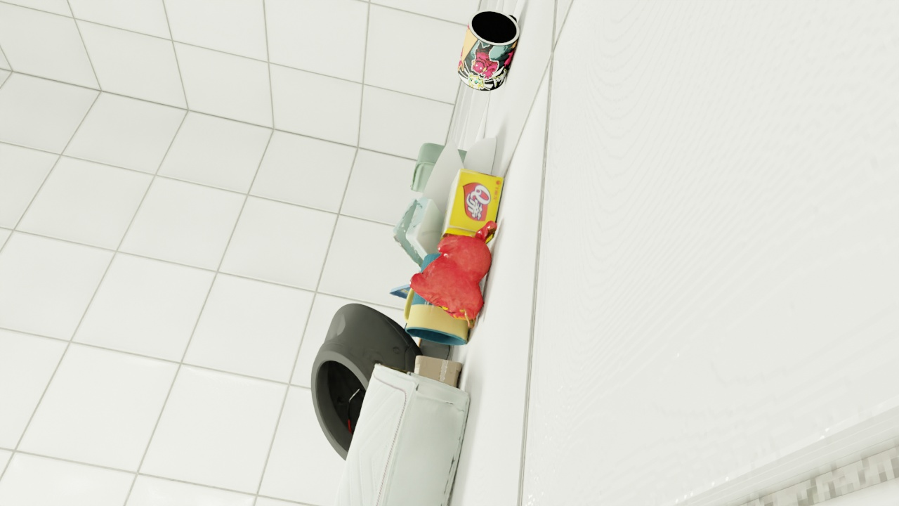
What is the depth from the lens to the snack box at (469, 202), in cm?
86.1
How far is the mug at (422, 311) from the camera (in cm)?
87.6
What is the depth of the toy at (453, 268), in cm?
78.4
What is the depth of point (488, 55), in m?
1.015
